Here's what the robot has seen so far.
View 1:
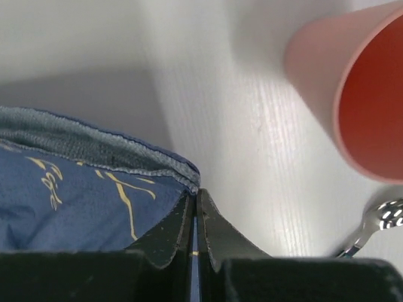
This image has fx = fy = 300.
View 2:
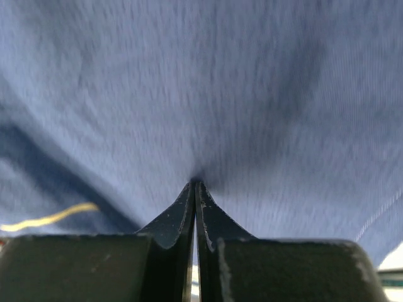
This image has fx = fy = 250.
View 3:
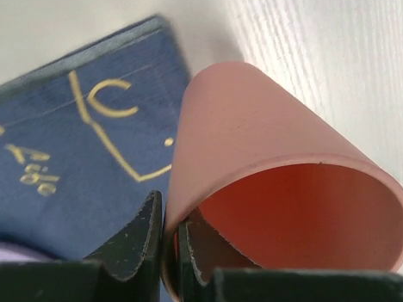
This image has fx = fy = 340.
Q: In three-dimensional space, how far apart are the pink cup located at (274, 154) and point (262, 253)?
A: Point (262, 253) lies at a distance from the pink cup located at (274, 154) of about 79 mm.
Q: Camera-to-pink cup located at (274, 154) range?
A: Looking through the camera, the pink cup located at (274, 154) is about 100 mm away.
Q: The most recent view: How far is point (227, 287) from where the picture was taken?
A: The depth at point (227, 287) is 32 mm.
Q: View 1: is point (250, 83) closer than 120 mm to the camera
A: No.
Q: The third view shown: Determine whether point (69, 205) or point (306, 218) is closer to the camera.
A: When point (69, 205) and point (306, 218) are compared by distance to the camera, the closer is point (306, 218).
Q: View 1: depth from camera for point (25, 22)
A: The distance from the camera to point (25, 22) is 222 mm.
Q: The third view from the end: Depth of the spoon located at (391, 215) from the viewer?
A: The camera is separated from the spoon located at (391, 215) by 288 mm.
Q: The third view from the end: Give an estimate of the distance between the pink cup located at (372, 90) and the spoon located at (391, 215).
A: The estimated distance from the spoon located at (391, 215) to the pink cup located at (372, 90) is 155 mm.
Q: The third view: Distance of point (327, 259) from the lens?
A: The camera sees point (327, 259) at a depth of 151 mm.
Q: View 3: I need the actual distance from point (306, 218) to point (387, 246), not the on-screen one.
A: The distance from point (306, 218) to point (387, 246) is 44 mm.
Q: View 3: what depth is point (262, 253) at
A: The range from the camera to point (262, 253) is 163 mm.
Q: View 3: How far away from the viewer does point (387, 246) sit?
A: Point (387, 246) is at a depth of 131 mm.
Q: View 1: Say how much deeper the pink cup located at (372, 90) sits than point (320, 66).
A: The distance from the camera to the pink cup located at (372, 90) exceeds that to point (320, 66) by 48 mm.
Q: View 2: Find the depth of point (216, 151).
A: The camera is separated from point (216, 151) by 126 mm.
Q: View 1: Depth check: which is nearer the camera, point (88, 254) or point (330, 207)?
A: Of the two, point (88, 254) and point (330, 207), the one nearest the camera is point (88, 254).
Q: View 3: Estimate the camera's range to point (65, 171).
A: The estimated depth of point (65, 171) from the camera is 285 mm.
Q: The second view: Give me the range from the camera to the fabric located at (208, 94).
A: From the lens, the fabric located at (208, 94) is about 103 mm away.
